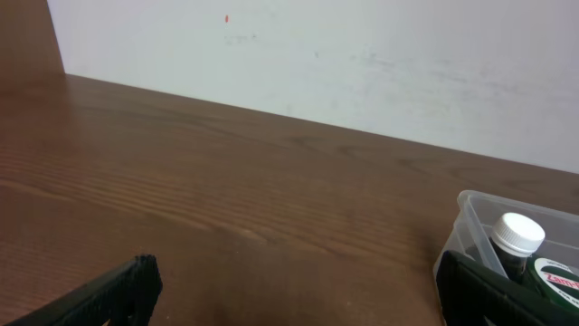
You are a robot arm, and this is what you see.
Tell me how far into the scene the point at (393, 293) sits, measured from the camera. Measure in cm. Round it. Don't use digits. twenty-nine centimetres
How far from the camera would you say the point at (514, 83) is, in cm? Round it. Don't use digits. fifty-four centimetres
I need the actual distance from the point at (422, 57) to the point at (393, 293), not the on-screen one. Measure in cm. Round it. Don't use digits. forty-three centimetres
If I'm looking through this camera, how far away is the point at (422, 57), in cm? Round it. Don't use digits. fifty-three centimetres
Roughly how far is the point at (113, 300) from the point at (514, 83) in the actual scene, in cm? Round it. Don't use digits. sixty-seven centimetres
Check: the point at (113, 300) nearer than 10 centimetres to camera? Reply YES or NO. YES
